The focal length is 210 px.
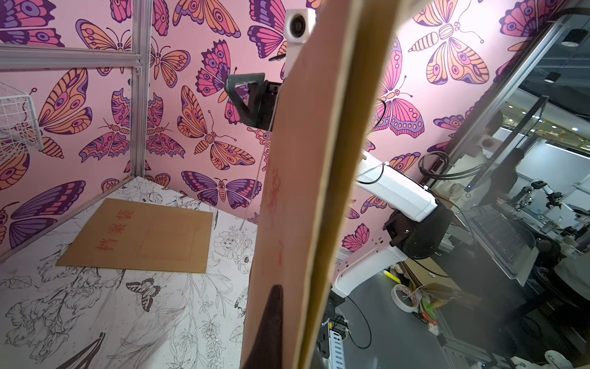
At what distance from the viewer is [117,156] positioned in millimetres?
731

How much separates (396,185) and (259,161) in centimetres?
49.2

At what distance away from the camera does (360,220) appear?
83.3cm

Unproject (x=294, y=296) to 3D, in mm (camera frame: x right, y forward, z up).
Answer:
(3, 70, -36)

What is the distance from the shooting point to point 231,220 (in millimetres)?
808

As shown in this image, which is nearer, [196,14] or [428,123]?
[196,14]

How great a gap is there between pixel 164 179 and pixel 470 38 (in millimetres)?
1094

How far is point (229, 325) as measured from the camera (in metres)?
0.526

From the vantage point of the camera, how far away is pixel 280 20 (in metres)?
0.574

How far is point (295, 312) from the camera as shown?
67 mm

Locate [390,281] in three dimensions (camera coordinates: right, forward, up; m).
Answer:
(0.438, 0.859, -0.392)

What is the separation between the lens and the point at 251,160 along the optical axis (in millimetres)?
769

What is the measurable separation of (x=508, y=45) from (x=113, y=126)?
1162 millimetres

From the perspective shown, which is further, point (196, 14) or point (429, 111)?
point (429, 111)

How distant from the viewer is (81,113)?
1.811ft

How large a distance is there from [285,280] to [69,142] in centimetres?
74.8

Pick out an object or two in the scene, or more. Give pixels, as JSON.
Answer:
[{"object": "bag", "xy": [307, 160]}]
